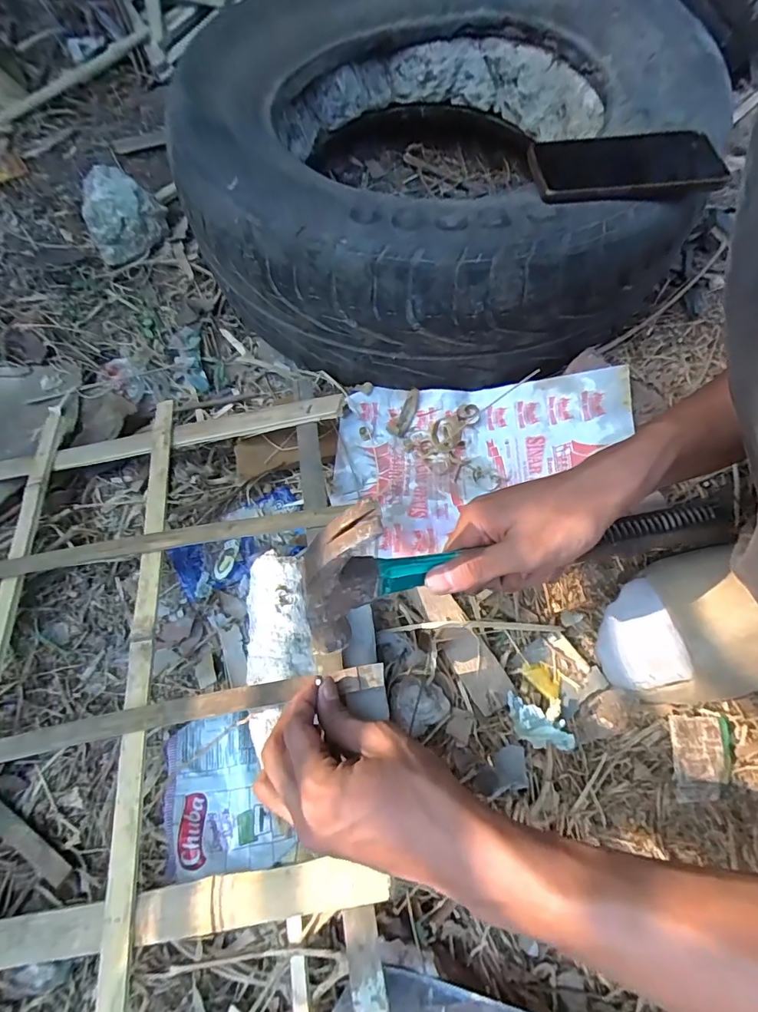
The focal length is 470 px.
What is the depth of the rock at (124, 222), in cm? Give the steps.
Edges: (116, 167), (116, 267)
Physical size ≈ 13.6 cm
Size in pixels = 267 − 167 = 100 px
Depth = focal length × physical size / size in pixels = 470 × 13.6 / 100 = 63.9 cm
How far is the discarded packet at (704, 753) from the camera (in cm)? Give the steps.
Edges: (700, 715), (700, 803)
Physical size ≈ 6.9 cm
Size in pixels = 803 − 715 = 88 px
Depth = focal length × physical size / size in pixels = 470 × 6.9 / 88 = 36.9 cm
